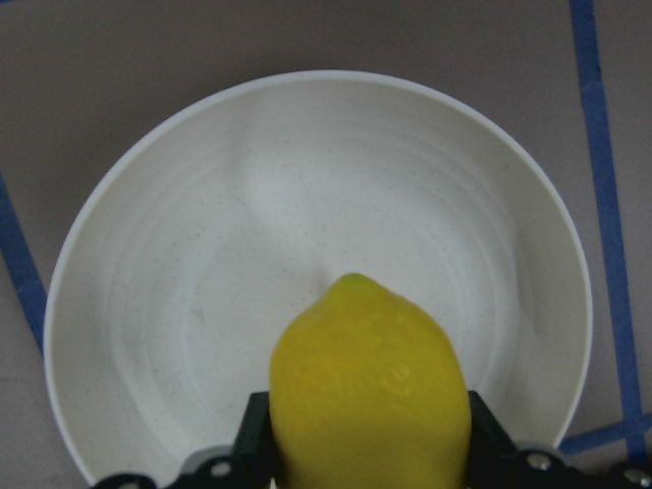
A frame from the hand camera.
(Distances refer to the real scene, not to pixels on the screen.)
the point at (613, 154) distance from the point at (338, 18) - 0.13 metres
the point at (338, 18) z-depth - 0.17 metres
range to the point at (613, 154) - 0.20 metres
the point at (370, 206) z distance from camera - 0.18 metres
real distance the point at (370, 206) to the point at (157, 225) - 0.08 metres
measured depth of the point at (386, 132) - 0.17 metres
